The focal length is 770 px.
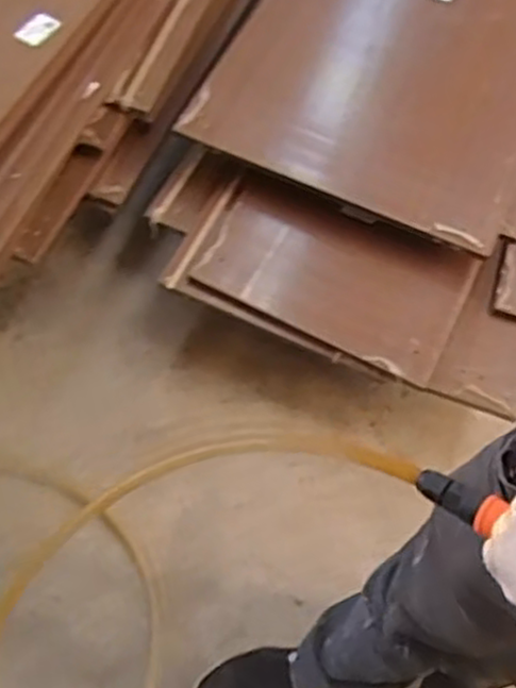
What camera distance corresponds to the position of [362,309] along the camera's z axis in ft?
3.847

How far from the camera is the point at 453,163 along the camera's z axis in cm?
122.3

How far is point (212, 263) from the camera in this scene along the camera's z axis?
1204 mm

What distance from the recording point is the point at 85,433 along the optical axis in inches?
51.44

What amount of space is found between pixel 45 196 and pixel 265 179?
342 millimetres

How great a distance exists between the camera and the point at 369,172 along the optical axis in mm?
1218

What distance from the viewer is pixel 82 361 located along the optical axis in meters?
1.350

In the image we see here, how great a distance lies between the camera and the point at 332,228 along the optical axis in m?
1.212

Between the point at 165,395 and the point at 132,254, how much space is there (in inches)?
10.39

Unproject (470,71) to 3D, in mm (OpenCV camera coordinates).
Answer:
(374, -481, 1319)

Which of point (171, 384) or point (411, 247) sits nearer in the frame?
point (411, 247)

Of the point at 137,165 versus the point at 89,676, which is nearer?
the point at 89,676

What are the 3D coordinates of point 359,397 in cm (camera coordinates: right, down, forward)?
(17.4, 8.7, 133.2)

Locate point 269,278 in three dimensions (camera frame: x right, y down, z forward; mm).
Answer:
(19, -106, 1192)

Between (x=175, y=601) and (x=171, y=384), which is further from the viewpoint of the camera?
(x=171, y=384)

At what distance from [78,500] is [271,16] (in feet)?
3.172

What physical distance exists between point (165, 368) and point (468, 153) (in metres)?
0.621

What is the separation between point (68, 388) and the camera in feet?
4.365

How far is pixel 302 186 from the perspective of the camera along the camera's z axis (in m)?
1.213

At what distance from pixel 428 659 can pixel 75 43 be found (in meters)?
0.958

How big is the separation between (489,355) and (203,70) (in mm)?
719
